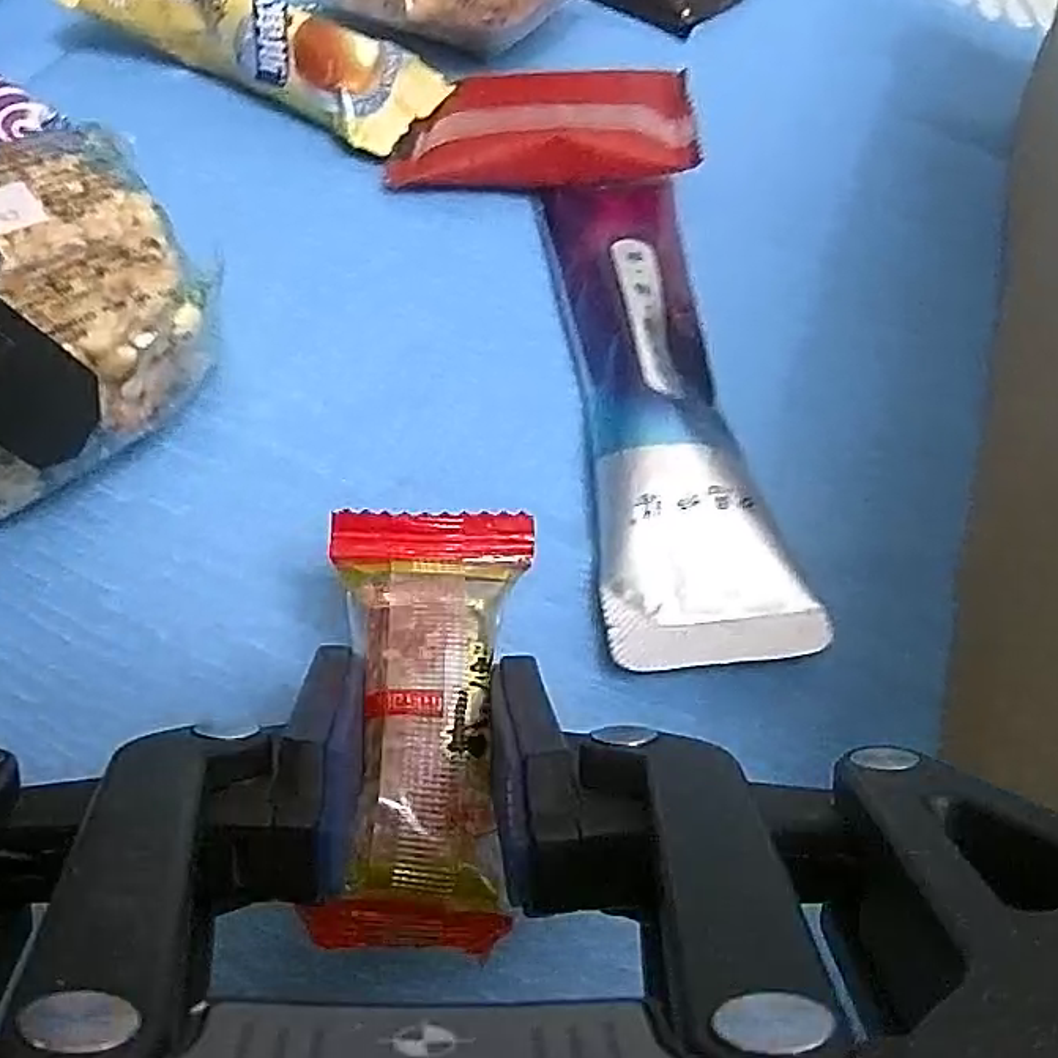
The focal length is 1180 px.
Physically, the red snack packet at (505, 126) is about 7.8 centimetres in length.
Along the camera's viewing axis, the red snack packet at (505, 126) is 30.3 centimetres out.
